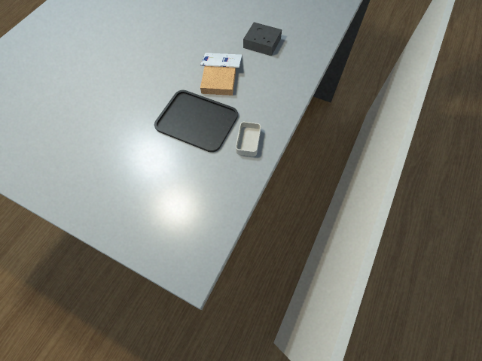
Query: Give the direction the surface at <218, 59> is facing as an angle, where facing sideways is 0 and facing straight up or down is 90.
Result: 72 deg
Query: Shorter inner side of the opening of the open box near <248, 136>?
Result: 5.7 cm
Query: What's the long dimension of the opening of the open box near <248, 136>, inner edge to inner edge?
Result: 9.4 cm
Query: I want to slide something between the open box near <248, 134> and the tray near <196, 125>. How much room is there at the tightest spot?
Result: 2.6 cm
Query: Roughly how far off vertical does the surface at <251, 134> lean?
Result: 90 deg
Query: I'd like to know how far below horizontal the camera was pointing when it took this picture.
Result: 65 deg
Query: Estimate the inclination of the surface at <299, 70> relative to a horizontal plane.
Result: 0 deg
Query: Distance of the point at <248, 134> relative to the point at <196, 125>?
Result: 16.2 cm
